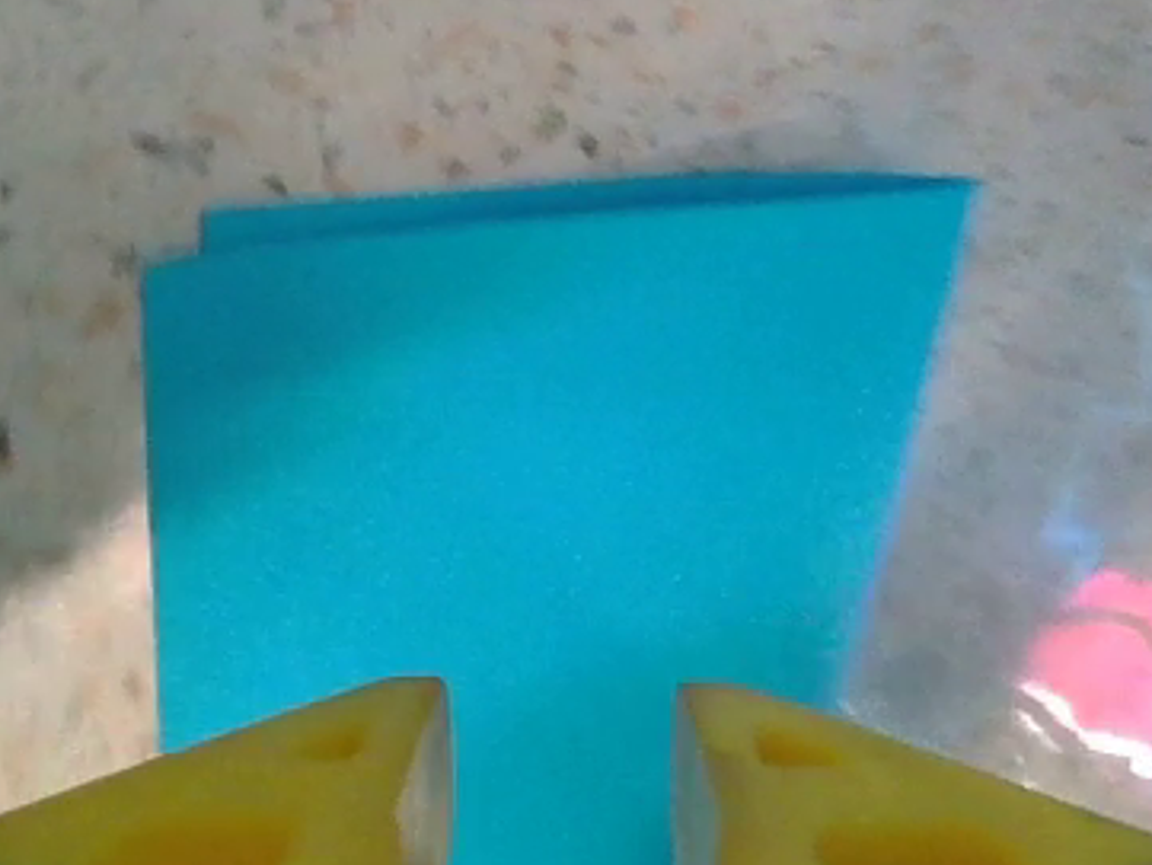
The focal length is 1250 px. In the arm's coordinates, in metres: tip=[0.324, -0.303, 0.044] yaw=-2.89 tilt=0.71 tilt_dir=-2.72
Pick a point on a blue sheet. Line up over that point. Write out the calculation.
Blue sheet: pixel (553, 451)
Where the gripper would land: (332, 558)
Error right in the picture ~ 0.026 m
Error up in the picture ~ 0.004 m
Picture right, in the arm's axes = (cos(yaw), sin(yaw)) = (cos(-2.89), sin(-2.89)) = (-0.969, -0.249)
Picture up, in the arm's axes = (-sin(yaw), cos(yaw)) = (0.249, -0.969)
Move = error right * picture right + error up * picture up = 0.026 * (-0.969, -0.249) + 0.004 * (0.249, -0.969) = (-0.024, -0.010) m
Target = tip + move = (0.324, -0.303) + (-0.024, -0.010) = (0.300, -0.313) m
Length of the move = sqrt((-0.024)**2 + (-0.010)**2) = 0.026 m
Lined up already (within 0.02 m)? 0.026 >= 0.02, so no
